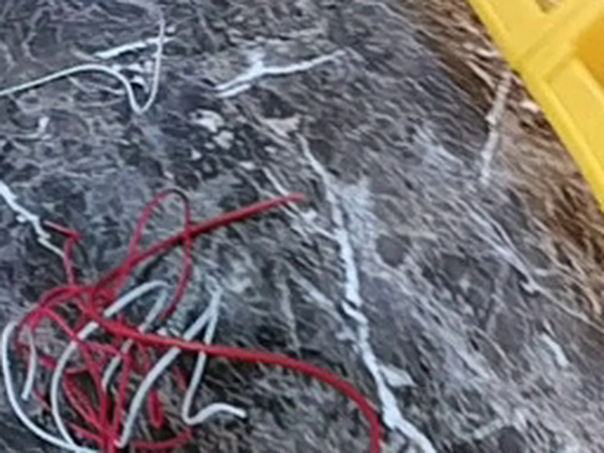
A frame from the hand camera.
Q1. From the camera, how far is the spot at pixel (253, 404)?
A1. The spot at pixel (253, 404) is at a depth of 12 inches.

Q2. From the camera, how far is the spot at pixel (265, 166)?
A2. The spot at pixel (265, 166) is at a depth of 15 inches.

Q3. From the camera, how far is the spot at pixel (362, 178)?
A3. The spot at pixel (362, 178) is at a depth of 14 inches.

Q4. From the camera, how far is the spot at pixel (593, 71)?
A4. The spot at pixel (593, 71) is at a depth of 14 inches.

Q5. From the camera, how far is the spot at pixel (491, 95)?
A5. The spot at pixel (491, 95) is at a depth of 16 inches.

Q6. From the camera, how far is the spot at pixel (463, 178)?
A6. The spot at pixel (463, 178) is at a depth of 15 inches.

